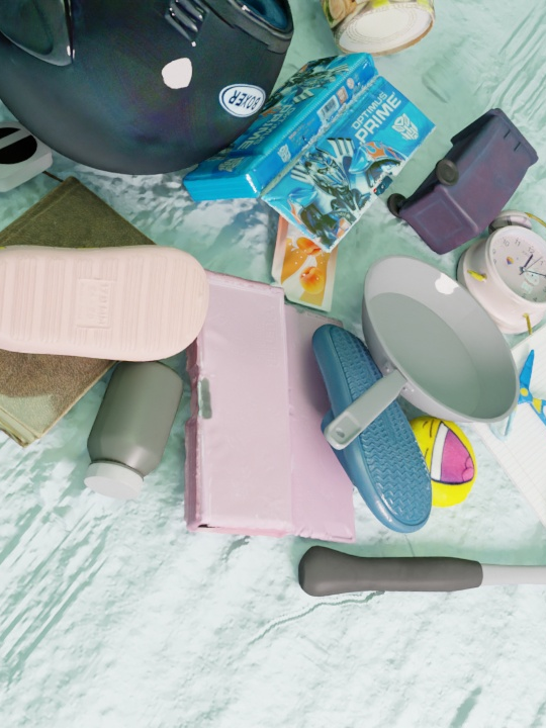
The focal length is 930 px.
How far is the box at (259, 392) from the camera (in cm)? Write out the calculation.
Edge pixels: (269, 284), (266, 535)
Actual size ≈ 22.4 cm
Apparent size = √((269 − 266)² + (535 − 284)²) = 251 px
Distance from the camera = focal length × actual size / apparent size = 930 × 22.4 / 251 = 83.0 cm
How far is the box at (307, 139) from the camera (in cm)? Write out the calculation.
Edge pixels: (202, 201), (359, 53)
Actual size ≈ 21.8 cm
Apparent size = √((359 − 202)² + (201 − 53)²) = 216 px
Distance from the camera = focal length × actual size / apparent size = 930 × 21.8 / 216 = 93.9 cm
